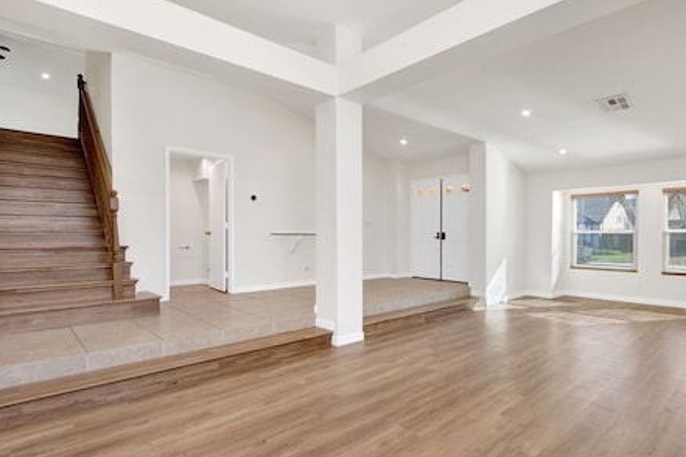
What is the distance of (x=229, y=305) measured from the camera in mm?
5117

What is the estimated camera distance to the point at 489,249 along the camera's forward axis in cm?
625

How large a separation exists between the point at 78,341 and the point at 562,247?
7.74m

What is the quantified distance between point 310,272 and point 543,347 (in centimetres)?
427

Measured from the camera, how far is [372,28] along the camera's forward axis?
14.5 ft

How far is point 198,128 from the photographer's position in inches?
239

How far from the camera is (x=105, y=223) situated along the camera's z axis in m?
5.06

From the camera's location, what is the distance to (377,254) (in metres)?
8.08

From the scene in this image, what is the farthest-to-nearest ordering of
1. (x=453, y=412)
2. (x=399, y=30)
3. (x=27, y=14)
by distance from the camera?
(x=399, y=30), (x=27, y=14), (x=453, y=412)

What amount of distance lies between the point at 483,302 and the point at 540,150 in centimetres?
276

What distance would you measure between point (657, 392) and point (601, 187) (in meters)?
5.06

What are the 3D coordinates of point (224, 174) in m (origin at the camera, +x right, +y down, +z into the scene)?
(-1.73, -0.80, 6.32)

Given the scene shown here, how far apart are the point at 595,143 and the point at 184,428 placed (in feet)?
20.5

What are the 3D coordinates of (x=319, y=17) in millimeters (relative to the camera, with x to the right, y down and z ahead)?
(-195, -2222, 4309)

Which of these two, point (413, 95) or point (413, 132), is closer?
point (413, 95)

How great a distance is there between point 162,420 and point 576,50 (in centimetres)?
465

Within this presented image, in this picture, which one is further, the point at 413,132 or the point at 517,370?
the point at 413,132

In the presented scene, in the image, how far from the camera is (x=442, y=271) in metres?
7.46

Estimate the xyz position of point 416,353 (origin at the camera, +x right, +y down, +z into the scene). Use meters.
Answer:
(0.77, 1.29, 3.82)

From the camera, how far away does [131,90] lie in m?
5.62

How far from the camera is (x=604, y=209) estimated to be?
695 cm

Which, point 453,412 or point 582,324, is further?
point 582,324

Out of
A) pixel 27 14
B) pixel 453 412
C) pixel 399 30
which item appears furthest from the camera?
pixel 399 30
